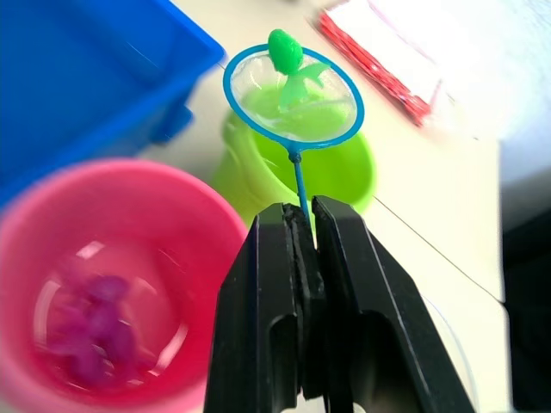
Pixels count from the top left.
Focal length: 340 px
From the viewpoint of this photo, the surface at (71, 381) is 16.0 cm away.
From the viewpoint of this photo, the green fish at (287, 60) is 17.2 cm away.
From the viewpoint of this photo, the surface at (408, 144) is 44.8 cm away.
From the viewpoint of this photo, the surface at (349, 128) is 17.2 cm away.
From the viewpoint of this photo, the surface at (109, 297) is 18.6 cm away.
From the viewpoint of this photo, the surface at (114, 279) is 19.3 cm away.
